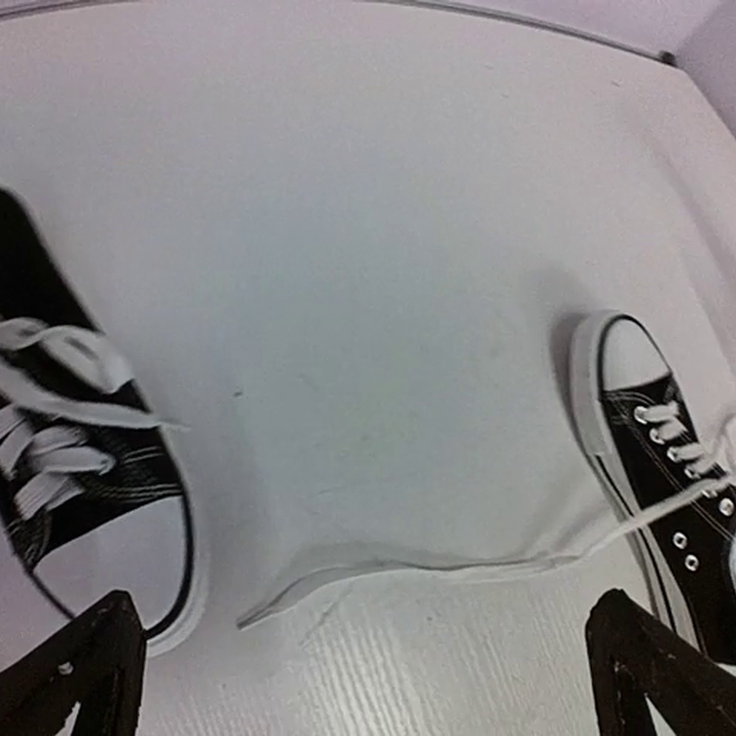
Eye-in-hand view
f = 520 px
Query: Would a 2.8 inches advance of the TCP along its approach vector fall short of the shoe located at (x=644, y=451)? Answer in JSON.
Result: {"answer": true}
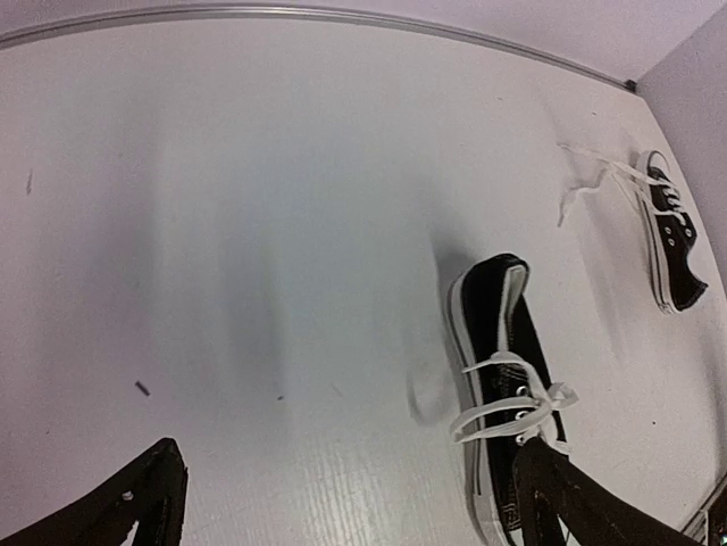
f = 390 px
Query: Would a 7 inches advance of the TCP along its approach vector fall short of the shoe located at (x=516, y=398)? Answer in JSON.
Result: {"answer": false}
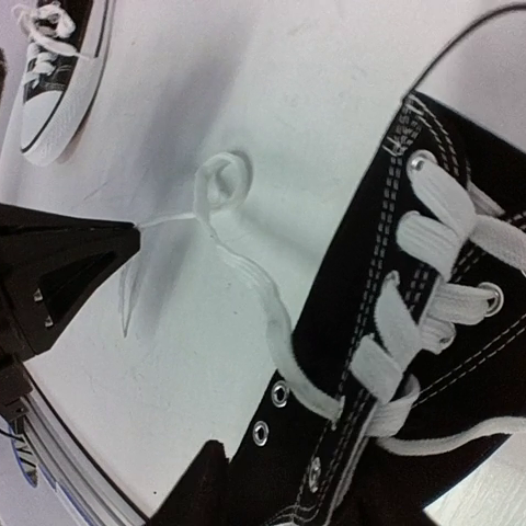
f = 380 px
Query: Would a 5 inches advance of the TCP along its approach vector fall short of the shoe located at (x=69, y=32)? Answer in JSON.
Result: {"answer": true}
